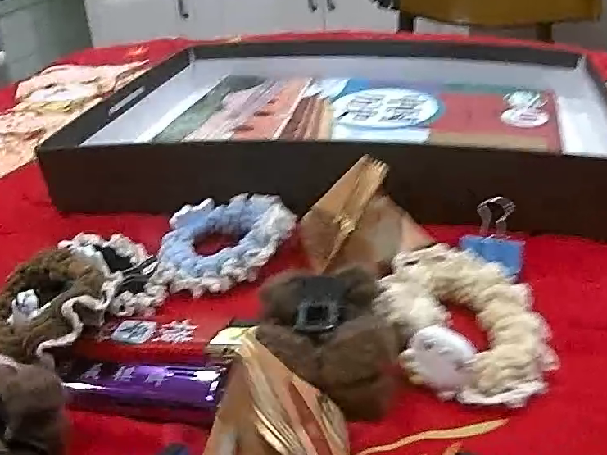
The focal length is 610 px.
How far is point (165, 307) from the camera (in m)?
0.245
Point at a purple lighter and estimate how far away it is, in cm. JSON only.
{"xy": [148, 392], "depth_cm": 19.4}
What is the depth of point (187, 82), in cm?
46.9
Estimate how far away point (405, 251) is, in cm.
25.0
